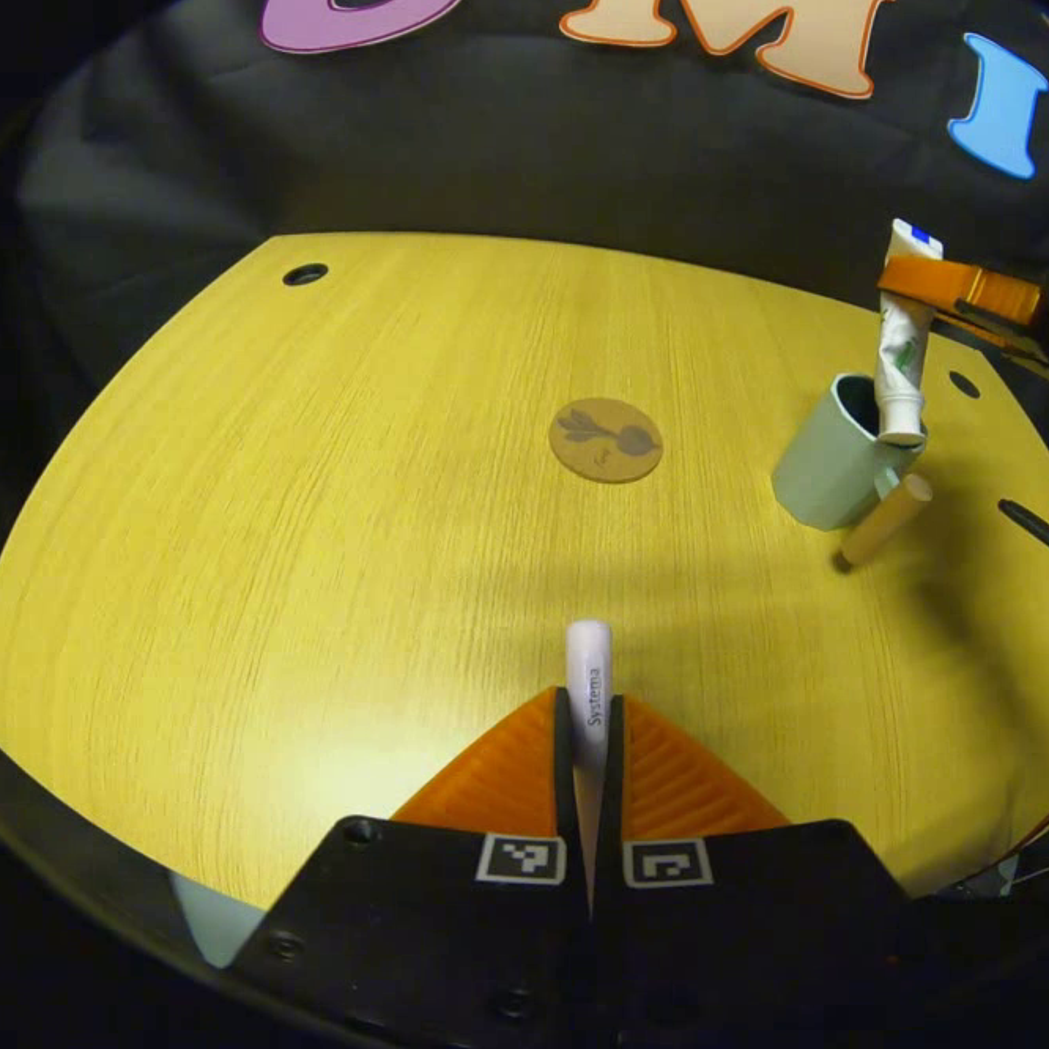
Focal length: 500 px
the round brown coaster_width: 82 millimeters
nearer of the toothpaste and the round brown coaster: the toothpaste
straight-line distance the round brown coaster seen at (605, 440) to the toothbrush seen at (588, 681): 240 millimeters
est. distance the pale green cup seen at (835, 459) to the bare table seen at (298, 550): 326 millimeters
